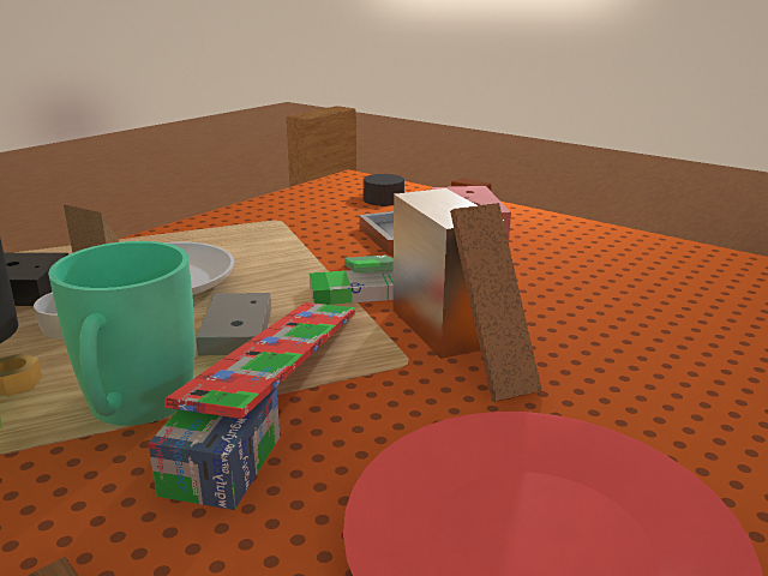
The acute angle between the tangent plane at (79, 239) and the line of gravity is 0°.
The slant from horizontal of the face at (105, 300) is 90°.
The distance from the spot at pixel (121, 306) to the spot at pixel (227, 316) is 170 mm.
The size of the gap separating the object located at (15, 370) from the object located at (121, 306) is 47 mm.
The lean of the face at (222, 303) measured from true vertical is 90°.
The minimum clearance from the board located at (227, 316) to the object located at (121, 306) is 29 mm.
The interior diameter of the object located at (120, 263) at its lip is 83 mm.
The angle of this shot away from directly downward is 66°.
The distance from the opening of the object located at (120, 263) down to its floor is 106 mm.
